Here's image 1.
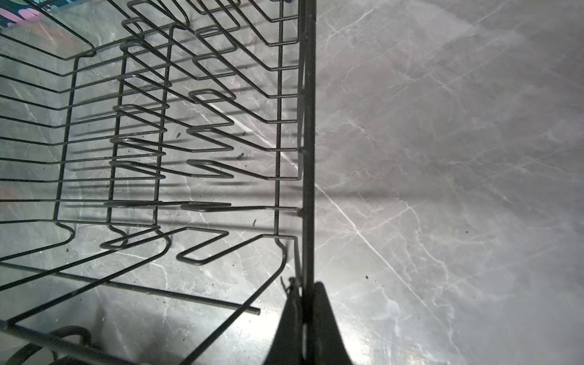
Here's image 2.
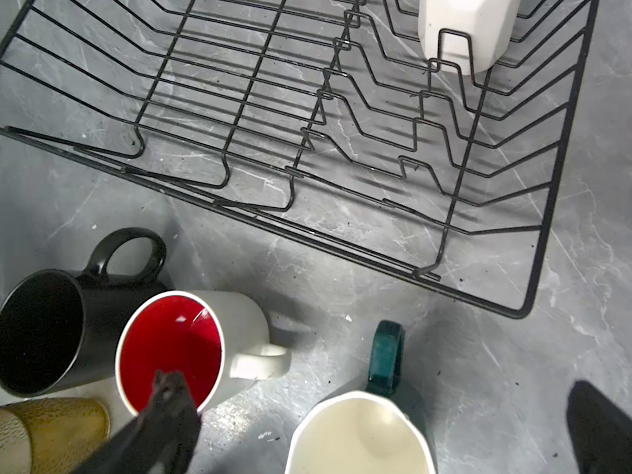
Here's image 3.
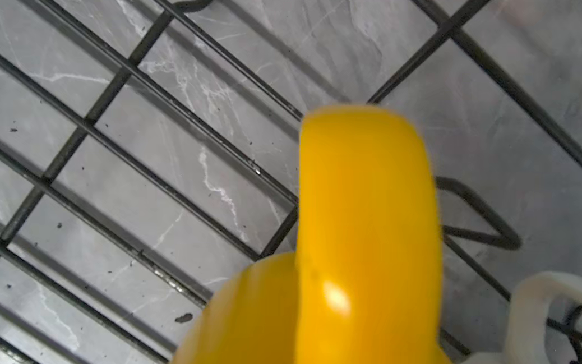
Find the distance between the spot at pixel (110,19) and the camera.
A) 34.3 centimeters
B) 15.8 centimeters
B) 15.8 centimeters
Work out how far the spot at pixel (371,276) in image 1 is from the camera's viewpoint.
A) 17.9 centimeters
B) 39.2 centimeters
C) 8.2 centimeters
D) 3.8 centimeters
A) 17.9 centimeters
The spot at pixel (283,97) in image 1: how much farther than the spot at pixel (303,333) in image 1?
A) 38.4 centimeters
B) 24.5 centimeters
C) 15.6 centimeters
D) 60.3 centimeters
C) 15.6 centimeters
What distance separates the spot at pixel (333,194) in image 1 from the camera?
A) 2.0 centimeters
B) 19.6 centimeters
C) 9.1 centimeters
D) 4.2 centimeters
B) 19.6 centimeters
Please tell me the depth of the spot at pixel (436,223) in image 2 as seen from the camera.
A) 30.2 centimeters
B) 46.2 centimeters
A) 30.2 centimeters
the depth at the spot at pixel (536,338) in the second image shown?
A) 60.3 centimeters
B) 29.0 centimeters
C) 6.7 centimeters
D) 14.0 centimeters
B) 29.0 centimeters
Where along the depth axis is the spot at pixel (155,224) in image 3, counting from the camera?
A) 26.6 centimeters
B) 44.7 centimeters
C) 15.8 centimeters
C) 15.8 centimeters
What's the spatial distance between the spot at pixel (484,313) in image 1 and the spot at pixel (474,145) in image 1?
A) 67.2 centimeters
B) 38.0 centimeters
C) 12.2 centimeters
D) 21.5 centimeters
C) 12.2 centimeters
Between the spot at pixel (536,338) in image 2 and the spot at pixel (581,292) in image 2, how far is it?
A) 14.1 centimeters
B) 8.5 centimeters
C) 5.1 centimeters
C) 5.1 centimeters
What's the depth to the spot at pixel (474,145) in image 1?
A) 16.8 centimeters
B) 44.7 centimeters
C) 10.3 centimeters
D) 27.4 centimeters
A) 16.8 centimeters
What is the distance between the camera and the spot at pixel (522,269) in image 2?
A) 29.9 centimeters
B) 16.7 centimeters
A) 29.9 centimeters
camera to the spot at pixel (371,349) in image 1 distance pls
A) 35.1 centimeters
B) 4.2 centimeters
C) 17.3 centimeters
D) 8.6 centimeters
C) 17.3 centimeters
